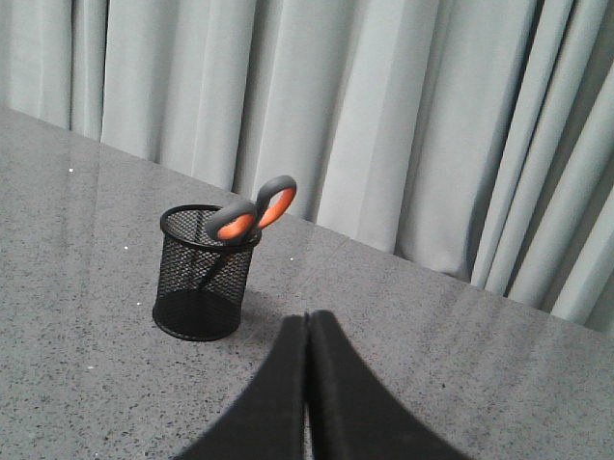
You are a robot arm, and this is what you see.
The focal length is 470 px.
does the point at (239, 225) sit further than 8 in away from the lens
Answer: yes
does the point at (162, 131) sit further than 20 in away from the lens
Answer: yes
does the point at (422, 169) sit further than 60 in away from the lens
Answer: no
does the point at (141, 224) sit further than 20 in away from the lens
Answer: yes
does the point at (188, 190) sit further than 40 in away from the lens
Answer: no
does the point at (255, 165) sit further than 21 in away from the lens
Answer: yes
